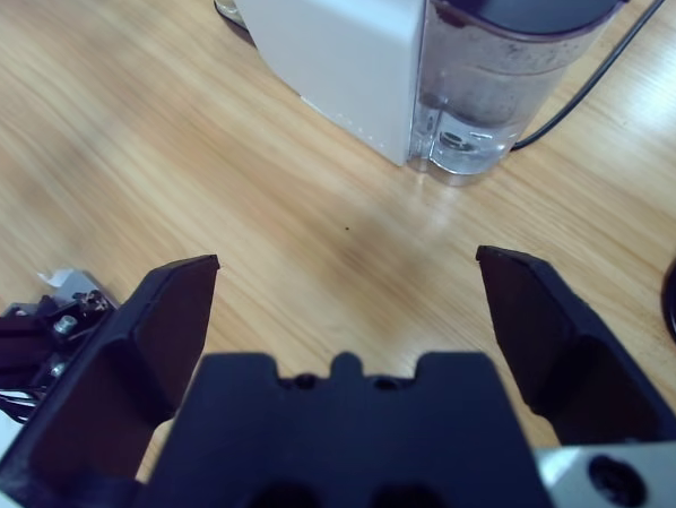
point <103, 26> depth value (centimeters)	40.2
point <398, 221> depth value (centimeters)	30.3
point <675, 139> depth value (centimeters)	28.0
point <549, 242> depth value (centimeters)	28.0
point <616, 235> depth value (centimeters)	27.3
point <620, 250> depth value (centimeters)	27.0
